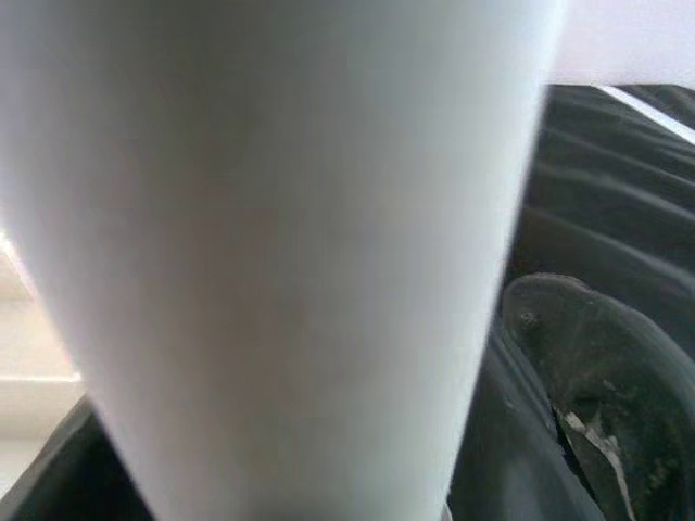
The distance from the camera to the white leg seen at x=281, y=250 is 4.7 cm.
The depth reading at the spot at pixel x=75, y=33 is 5.4 cm.
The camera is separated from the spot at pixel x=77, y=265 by 6.2 cm.
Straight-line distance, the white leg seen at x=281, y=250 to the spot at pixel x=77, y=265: 3.5 cm.
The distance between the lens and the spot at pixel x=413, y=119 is 6.5 cm.
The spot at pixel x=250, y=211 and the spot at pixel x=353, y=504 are 4.3 cm apart.
